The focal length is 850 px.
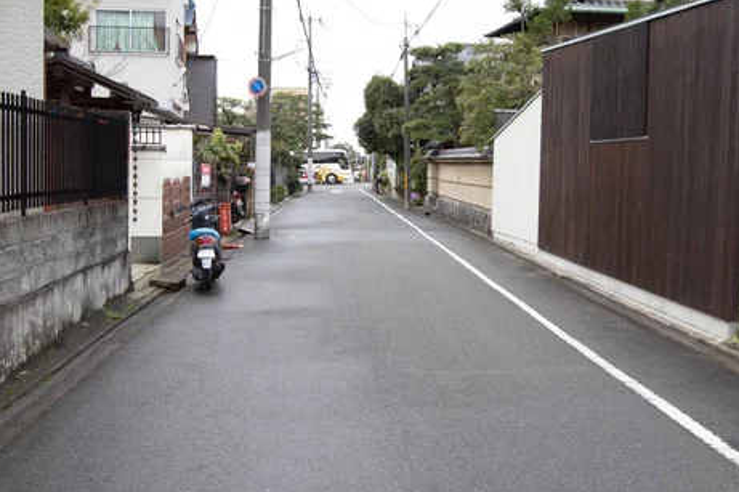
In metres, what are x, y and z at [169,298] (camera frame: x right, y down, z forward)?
(-2.87, 0.76, 12.10)

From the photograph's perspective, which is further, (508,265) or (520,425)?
(508,265)

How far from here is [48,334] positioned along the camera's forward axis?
26.9 ft

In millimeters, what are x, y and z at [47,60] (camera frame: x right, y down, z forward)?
(-4503, -2599, 11686)

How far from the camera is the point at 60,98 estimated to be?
43.6ft

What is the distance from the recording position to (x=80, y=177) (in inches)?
380

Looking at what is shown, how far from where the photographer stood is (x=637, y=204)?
1179 cm

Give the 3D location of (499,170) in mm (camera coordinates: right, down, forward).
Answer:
(3489, -2028, 22785)

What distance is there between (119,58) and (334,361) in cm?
2104

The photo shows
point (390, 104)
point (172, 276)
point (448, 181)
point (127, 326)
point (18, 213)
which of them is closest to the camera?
point (18, 213)

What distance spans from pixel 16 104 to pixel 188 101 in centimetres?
2362

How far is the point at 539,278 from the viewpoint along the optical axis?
15.0m

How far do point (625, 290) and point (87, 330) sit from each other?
7447mm

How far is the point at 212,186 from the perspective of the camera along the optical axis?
75.5ft

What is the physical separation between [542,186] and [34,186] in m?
11.7

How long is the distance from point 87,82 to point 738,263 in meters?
9.53

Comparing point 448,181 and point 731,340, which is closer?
point 731,340

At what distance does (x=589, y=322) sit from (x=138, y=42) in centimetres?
2001

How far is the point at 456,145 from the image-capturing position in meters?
40.8

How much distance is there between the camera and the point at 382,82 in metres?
51.8

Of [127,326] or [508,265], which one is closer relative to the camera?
[127,326]

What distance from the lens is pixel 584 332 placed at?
31.8 feet

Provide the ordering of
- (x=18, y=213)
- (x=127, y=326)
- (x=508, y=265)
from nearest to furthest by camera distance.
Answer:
(x=18, y=213) < (x=127, y=326) < (x=508, y=265)
